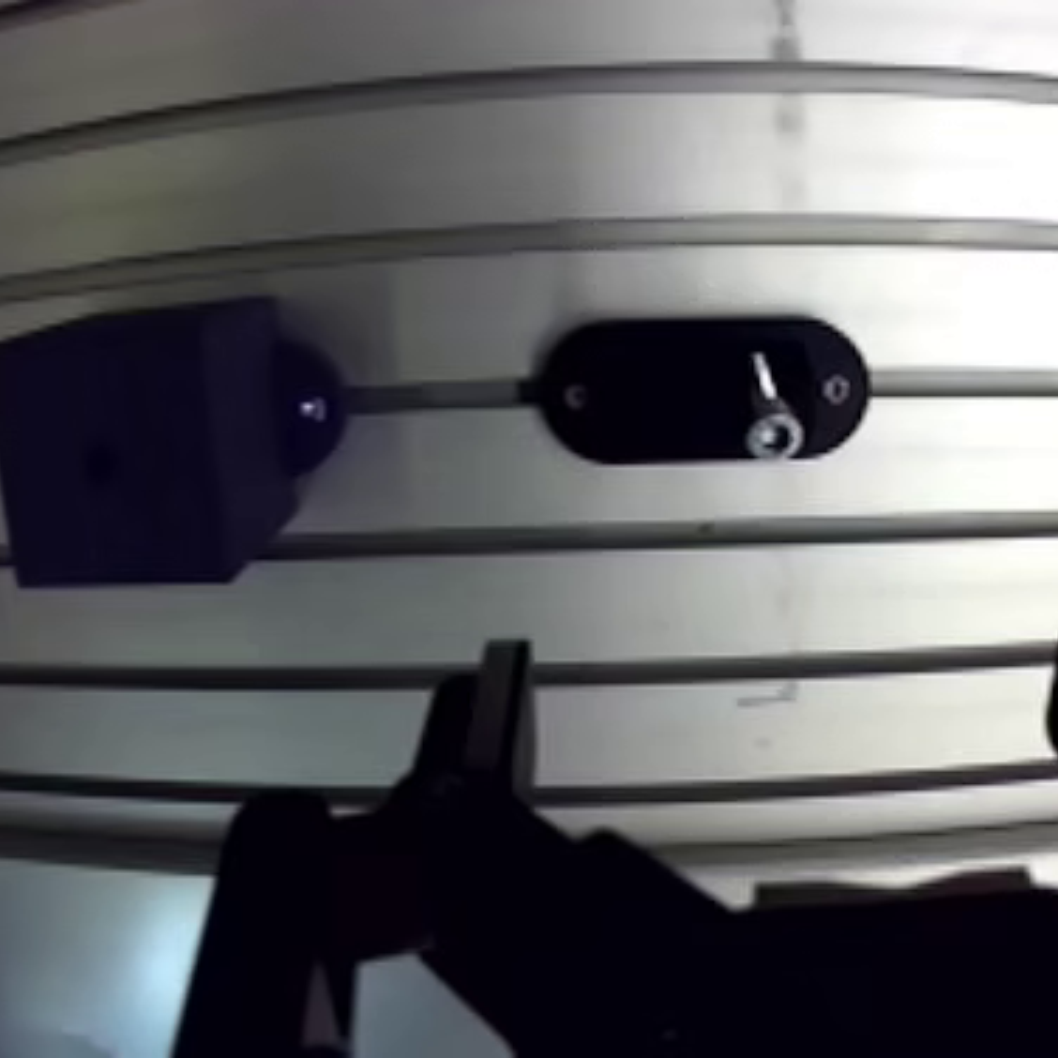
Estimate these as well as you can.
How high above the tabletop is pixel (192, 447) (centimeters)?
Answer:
About 7.0 cm.
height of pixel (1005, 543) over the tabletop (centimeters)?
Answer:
About 0.0 cm.
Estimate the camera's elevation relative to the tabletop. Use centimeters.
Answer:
About 34.4 cm.
